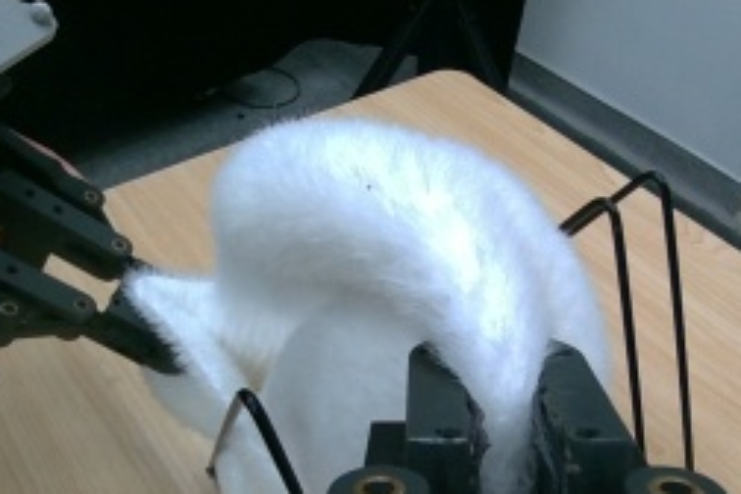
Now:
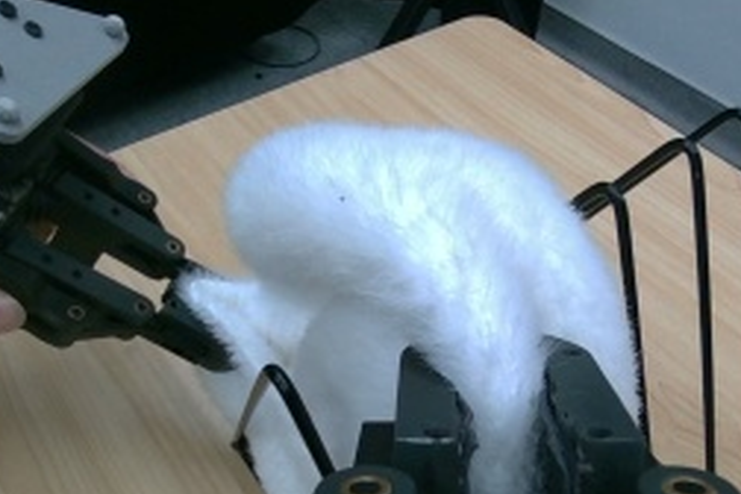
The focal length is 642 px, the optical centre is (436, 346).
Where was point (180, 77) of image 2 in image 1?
[163, 116]
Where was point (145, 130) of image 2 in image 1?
[127, 168]
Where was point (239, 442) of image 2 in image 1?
[214, 468]
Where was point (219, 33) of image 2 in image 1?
[201, 75]
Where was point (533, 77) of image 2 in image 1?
[498, 128]
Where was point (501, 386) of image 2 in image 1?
moved
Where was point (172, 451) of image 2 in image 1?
[149, 476]
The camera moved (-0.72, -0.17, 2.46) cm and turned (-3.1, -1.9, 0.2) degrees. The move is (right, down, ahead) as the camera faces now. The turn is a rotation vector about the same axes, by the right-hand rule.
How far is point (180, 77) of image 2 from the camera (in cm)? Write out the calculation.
In image 1: (163, 116)
Lens distortion: small
Corrected for the turn = (163, 116) rotated by (3.1, 1.9, -0.2) degrees = (182, 80)
Disparity in y = 80 - 77 = 3 px, too small to triangulate
Estimated depth ≈ 151.0 cm
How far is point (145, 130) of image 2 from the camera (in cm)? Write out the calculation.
In image 1: (127, 168)
Lens distortion: small
Corrected for the turn = (127, 168) rotated by (3.1, 1.9, -0.2) degrees = (147, 134)
Disparity in y = 134 - 130 = 4 px, too small to triangulate
Estimated depth ≈ 144.0 cm
